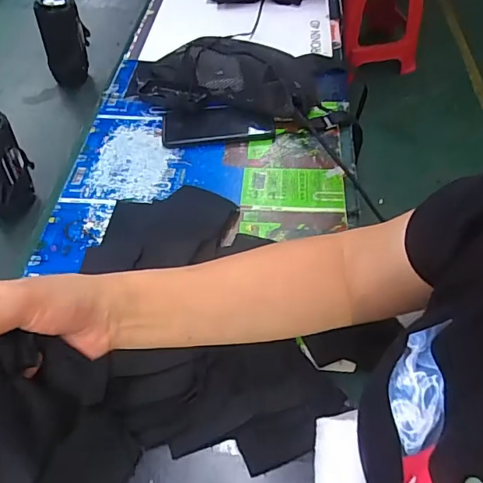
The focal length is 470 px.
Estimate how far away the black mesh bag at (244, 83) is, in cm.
75.6
